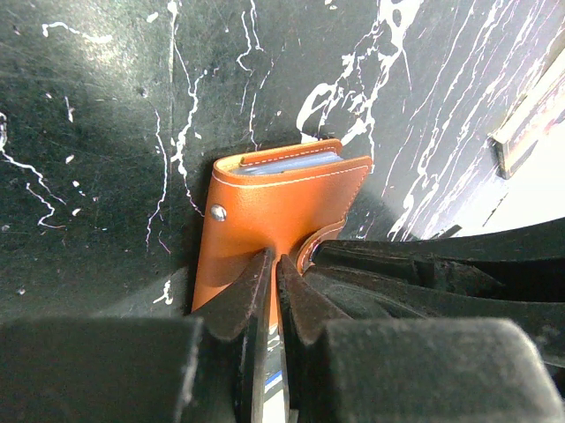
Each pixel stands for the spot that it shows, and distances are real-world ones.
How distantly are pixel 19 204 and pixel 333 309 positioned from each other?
8.1 cm

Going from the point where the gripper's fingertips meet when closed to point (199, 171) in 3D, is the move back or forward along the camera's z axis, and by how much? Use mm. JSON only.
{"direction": "back", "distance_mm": 33}

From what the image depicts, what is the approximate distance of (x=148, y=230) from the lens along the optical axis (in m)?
0.12

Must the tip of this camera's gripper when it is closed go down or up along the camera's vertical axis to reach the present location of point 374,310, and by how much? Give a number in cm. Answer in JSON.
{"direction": "down", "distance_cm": 2.1}

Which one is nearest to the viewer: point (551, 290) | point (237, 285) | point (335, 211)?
point (237, 285)

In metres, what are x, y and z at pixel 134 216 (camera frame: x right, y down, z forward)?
(-0.045, 0.001, 0.110)

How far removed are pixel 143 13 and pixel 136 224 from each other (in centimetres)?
6.2

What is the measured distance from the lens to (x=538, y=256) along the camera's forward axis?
0.12 metres

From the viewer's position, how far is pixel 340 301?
0.15 m

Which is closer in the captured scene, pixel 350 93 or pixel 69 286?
pixel 69 286

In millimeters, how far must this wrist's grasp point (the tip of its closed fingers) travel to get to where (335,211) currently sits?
38

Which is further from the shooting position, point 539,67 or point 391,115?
point 539,67

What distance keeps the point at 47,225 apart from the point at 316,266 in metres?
0.11

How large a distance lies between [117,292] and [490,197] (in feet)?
1.96

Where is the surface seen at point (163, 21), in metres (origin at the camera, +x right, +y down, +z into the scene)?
(-0.027, -0.046, 0.081)

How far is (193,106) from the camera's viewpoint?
0.330 ft

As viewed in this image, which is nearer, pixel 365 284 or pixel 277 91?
pixel 277 91

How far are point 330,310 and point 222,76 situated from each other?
72 mm

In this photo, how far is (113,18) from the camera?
2.93 inches

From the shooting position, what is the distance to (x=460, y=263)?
135 mm

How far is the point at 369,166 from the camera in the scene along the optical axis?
0.16 meters

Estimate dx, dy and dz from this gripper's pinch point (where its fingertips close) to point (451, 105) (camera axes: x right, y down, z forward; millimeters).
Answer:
(118, -91, 78)

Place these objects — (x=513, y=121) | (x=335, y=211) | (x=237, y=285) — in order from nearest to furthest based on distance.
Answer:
(x=237, y=285)
(x=335, y=211)
(x=513, y=121)

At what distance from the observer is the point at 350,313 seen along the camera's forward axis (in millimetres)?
151

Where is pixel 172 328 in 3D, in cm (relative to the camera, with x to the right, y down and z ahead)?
(-1.0, 1.1, 3.4)

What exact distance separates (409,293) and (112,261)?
10.7cm

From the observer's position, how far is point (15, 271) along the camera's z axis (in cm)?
9.4
